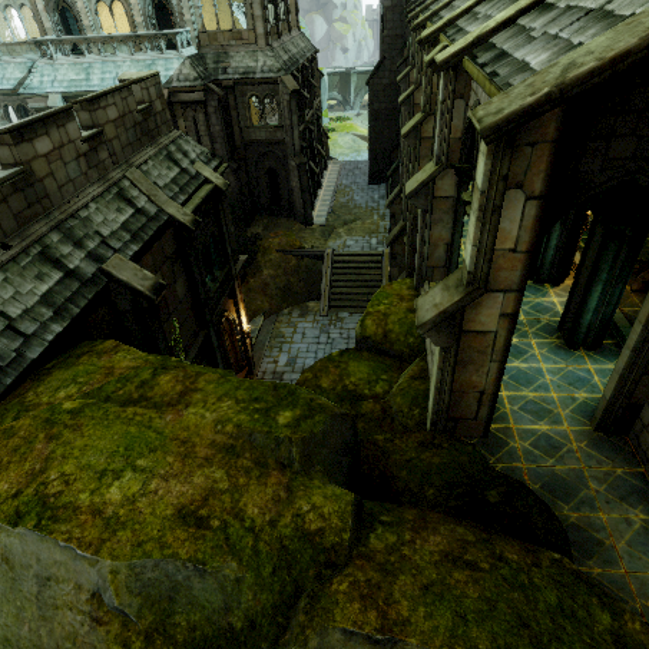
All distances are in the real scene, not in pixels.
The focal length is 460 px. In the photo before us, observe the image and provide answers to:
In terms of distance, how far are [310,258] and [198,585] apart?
28.1 meters

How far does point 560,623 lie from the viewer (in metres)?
3.91

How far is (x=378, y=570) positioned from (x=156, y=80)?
18541mm

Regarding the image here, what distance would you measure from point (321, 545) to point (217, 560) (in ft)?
3.54

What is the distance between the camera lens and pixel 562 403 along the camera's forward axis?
30.0ft

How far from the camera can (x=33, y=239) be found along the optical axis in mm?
10963

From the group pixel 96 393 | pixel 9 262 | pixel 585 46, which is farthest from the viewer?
pixel 9 262

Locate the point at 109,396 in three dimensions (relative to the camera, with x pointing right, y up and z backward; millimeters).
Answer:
(-2984, -1030, -6348)

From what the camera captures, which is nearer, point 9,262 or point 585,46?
point 585,46

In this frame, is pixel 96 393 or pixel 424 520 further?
pixel 96 393

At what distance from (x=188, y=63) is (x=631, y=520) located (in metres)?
31.6

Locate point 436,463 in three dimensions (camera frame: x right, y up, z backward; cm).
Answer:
(184, -231, -728)

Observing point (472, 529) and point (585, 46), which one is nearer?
point (472, 529)

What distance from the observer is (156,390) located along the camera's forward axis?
6.45 metres

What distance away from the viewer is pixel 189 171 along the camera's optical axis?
1814 centimetres

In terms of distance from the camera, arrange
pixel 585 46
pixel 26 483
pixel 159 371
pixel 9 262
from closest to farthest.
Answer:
1. pixel 26 483
2. pixel 585 46
3. pixel 159 371
4. pixel 9 262

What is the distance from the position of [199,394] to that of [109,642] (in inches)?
119

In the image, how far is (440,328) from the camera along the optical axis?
23.7ft

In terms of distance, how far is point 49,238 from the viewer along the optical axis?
447 inches

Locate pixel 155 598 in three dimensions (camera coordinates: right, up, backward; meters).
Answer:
(-1.66, -2.70, -4.26)

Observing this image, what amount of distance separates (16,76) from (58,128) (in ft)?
87.5

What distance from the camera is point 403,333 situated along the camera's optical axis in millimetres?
12237

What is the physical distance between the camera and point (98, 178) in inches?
547
